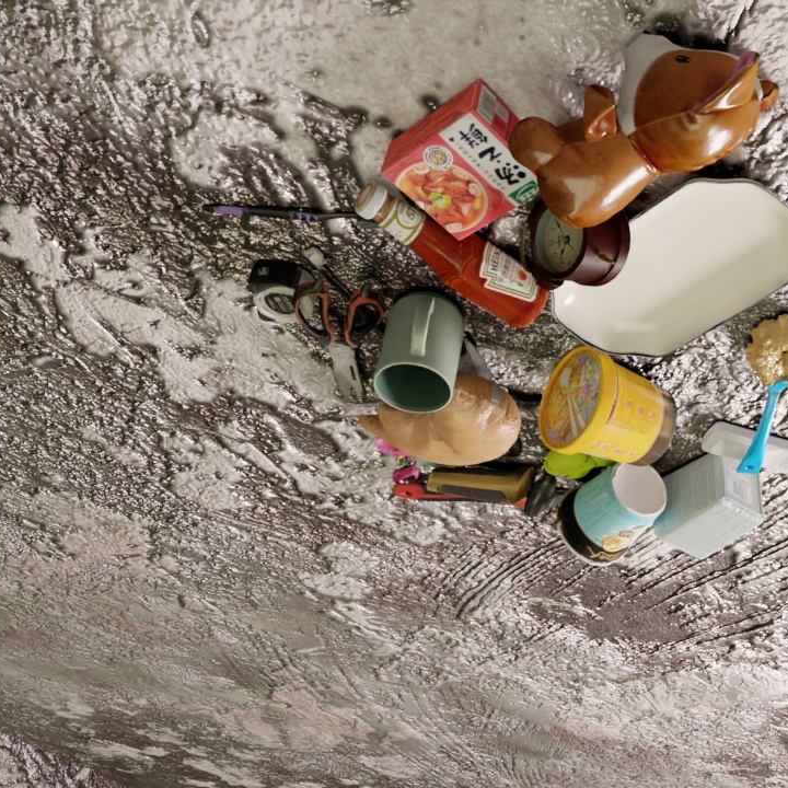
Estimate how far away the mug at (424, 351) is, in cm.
103.3
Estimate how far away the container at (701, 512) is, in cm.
124.5
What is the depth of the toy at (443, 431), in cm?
116.7
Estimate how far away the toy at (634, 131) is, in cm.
79.1
